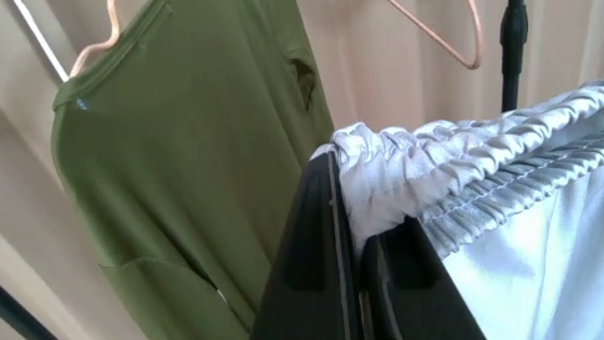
camera depth of the spot at (70, 290) (m):
0.72
estimated 3D distance, the spot at (424, 3) to the spot at (69, 275) (m):
0.78
the spot at (424, 3) distance from lens (m):
0.70
farther of the spot at (372, 24) and the spot at (473, 102):
spot at (473, 102)
